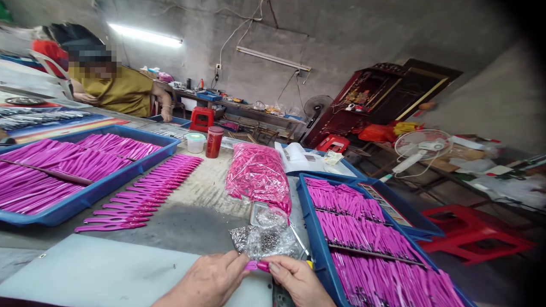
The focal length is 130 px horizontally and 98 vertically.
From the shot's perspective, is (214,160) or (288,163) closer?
(214,160)

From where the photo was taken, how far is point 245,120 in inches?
85.62

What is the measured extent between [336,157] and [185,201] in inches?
33.33

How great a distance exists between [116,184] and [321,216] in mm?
592

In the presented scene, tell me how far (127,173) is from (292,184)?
1.924 ft

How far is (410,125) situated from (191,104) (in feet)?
12.435

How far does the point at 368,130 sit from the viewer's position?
7.721 feet

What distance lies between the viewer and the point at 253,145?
61.3 cm

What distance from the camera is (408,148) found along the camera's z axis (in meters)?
1.825

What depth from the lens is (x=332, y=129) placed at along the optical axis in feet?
8.712

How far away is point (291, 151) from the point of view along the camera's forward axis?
76.8 centimetres

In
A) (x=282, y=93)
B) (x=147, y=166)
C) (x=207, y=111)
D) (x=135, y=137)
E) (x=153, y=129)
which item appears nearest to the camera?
(x=147, y=166)

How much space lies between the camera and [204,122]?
263.2cm

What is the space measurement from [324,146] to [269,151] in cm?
219.4

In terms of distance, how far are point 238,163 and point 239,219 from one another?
0.245 meters

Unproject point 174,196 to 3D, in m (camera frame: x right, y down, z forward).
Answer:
(-0.297, 0.172, 0.357)

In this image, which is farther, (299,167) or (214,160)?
(299,167)

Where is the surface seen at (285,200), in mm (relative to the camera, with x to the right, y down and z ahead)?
(38, 207, 454)

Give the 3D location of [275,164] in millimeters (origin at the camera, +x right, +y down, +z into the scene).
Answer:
(5, 58, 548)

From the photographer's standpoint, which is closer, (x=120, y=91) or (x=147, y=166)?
(x=147, y=166)

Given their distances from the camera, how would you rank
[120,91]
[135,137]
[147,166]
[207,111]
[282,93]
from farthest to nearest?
1. [282,93]
2. [207,111]
3. [120,91]
4. [135,137]
5. [147,166]

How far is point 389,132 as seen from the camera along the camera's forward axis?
245.8 cm

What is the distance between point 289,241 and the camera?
32.3 cm
